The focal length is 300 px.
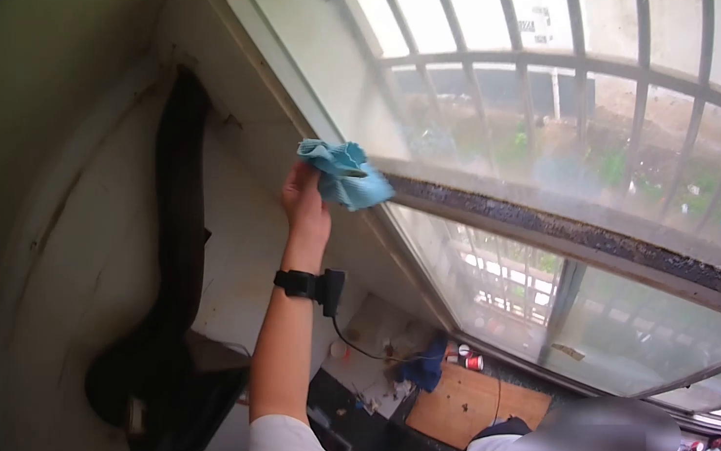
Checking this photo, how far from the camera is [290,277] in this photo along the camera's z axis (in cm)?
40.7

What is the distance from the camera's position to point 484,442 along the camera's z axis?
18.14 inches

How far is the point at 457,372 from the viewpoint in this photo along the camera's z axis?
4.333 ft

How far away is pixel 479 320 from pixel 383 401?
2.222 feet

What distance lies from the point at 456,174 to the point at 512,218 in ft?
0.38

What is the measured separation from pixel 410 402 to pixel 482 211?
129.7 centimetres

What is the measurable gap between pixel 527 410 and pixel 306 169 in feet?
4.65

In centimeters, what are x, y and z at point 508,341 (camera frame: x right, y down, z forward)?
(68.3, 55.3, 121.4)

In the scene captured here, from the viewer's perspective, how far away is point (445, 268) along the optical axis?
1135 millimetres

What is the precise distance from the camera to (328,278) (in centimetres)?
42.0

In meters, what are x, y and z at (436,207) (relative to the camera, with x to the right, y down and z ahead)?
(0.131, -0.031, 0.508)

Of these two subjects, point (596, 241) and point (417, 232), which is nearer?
point (596, 241)

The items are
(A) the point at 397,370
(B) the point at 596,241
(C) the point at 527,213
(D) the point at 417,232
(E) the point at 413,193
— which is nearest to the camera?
(B) the point at 596,241

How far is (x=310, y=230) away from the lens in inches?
16.92

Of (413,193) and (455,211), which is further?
(413,193)

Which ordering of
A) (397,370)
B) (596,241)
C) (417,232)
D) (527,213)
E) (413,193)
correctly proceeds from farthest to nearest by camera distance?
(397,370)
(417,232)
(413,193)
(527,213)
(596,241)

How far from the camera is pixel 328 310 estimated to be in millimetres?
417

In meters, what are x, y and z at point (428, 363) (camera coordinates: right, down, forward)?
(0.323, 0.684, 1.338)

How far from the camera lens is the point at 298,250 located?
0.42m

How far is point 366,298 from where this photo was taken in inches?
72.91

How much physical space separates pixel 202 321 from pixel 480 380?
4.364ft

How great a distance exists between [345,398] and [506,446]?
1.24 meters
